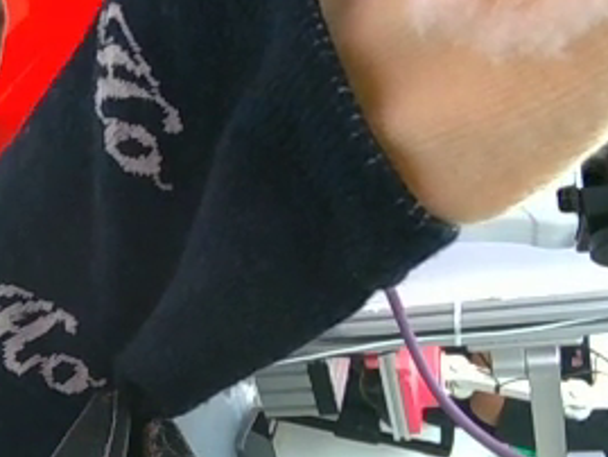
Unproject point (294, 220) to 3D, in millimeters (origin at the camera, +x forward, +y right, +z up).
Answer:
(121, -2, 1)

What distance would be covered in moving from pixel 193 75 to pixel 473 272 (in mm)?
751

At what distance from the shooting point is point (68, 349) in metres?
0.15

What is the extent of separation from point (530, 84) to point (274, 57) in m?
0.03

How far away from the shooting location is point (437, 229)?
115mm

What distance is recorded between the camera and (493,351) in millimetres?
877

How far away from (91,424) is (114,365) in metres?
0.02

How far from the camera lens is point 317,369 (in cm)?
121.7

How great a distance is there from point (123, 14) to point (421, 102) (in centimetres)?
4.7

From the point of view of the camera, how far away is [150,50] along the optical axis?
128mm

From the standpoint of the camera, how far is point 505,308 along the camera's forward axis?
0.85 metres

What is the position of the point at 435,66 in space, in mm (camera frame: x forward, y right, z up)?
(105, 14, 18)

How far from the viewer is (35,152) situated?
0.474 feet

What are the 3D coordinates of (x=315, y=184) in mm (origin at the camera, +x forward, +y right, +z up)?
(118, 1, 6)

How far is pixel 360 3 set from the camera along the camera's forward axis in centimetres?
10.9

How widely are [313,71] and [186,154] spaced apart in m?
0.03

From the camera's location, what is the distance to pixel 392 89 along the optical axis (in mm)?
109
